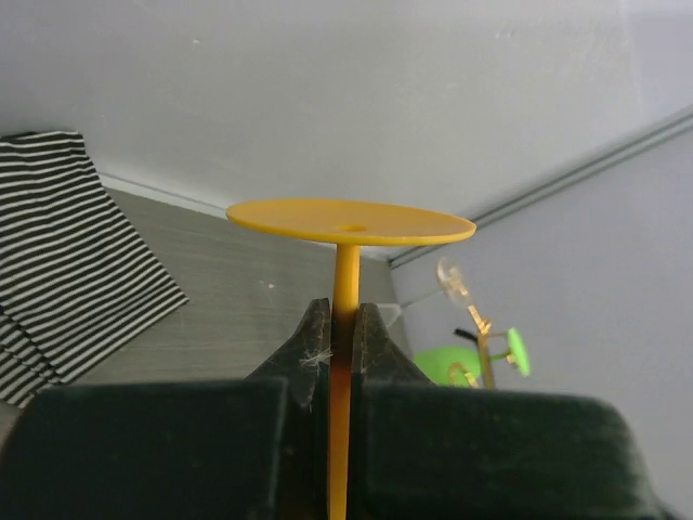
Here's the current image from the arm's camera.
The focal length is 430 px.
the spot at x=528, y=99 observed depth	62cm
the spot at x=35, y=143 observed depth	46cm
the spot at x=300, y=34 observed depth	44cm
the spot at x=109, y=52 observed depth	41cm
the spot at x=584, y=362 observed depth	80cm
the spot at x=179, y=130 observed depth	52cm
